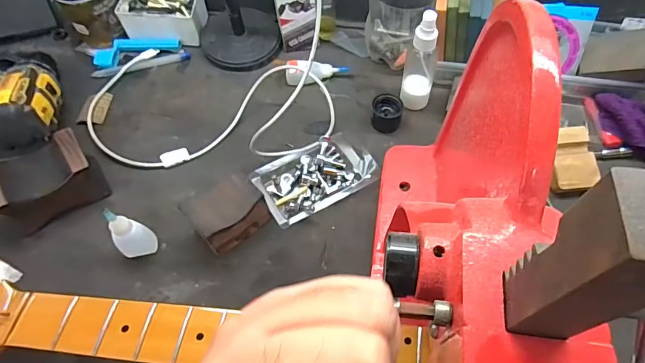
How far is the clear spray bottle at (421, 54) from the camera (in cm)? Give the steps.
Endpoints: (430, 9), (412, 110)
Actual size ~ 13.1 cm
Apparent size = sqrt((430 - 412)**2 + (110 - 9)**2) = 103 px
Focal length ~ 410 px
Distance = focal length * actual size / apparent size = 410 * 13.1 / 103 = 52.1 cm
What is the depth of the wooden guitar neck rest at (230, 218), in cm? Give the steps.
Endpoints: (197, 233), (258, 189)
Actual size ~ 8.1 cm
Apparent size = sqrt((258 - 197)**2 + (233 - 189)**2) = 75 px
Distance = focal length * actual size / apparent size = 410 * 8.1 / 75 = 44.3 cm
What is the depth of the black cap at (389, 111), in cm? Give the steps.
Endpoints: (387, 93), (387, 134)
Actual size ~ 5.3 cm
Apparent size = 134 - 93 = 41 px
Distance = focal length * actual size / apparent size = 410 * 5.3 / 41 = 53.0 cm
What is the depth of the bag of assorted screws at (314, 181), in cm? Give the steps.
Endpoints: (265, 201), (367, 151)
Actual size ~ 13.8 cm
Apparent size = sqrt((367 - 265)**2 + (201 - 151)**2) = 114 px
Distance = focal length * actual size / apparent size = 410 * 13.8 / 114 = 49.6 cm
